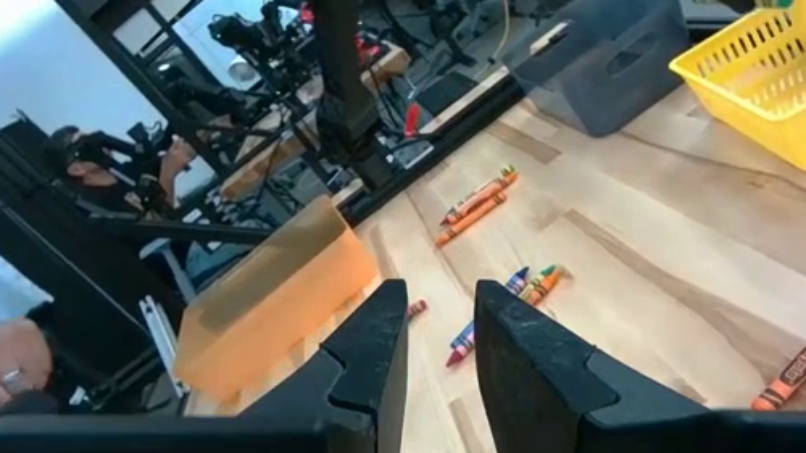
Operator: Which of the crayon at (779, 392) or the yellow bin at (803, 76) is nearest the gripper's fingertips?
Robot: The crayon.
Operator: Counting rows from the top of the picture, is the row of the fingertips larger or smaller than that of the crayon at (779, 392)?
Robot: Smaller.
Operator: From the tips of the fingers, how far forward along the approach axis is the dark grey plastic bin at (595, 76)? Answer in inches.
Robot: 16.2 inches.
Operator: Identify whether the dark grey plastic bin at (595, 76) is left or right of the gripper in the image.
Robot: Right.
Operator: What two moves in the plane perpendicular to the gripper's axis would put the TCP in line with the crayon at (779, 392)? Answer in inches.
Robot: 6.5 inches right, 4.2 inches down.
